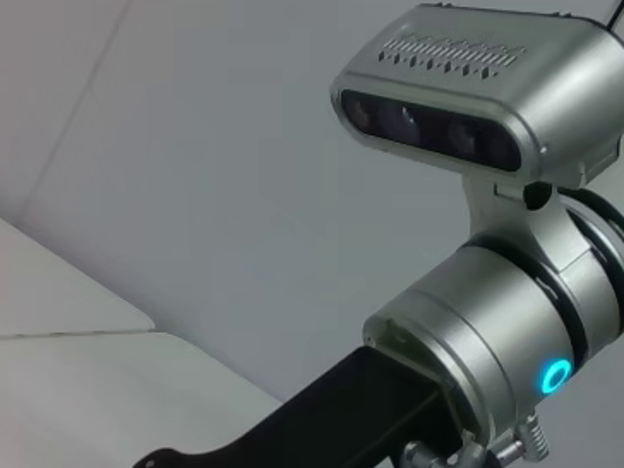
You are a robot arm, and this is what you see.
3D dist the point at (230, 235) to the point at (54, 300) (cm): 16.2
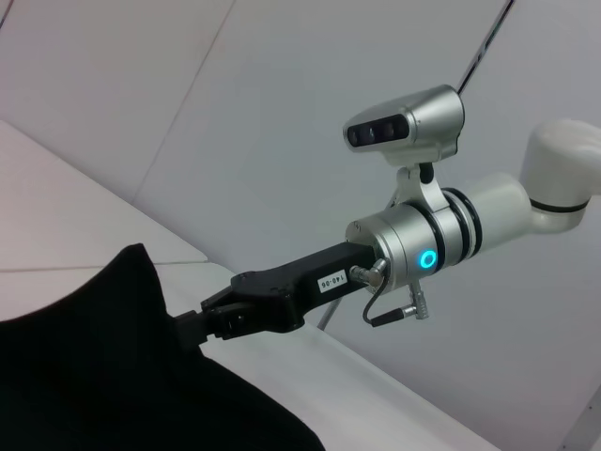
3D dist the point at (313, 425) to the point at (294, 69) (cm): 52.0
